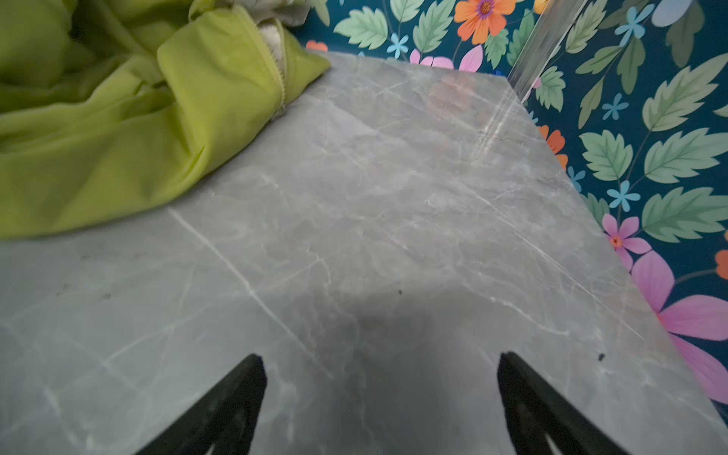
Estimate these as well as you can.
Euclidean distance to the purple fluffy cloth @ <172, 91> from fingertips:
Purple fluffy cloth not found
fingertip aim correction toward the large olive-green cloth @ <99, 130>:
Left by 16.2 cm, then up by 6.5 cm
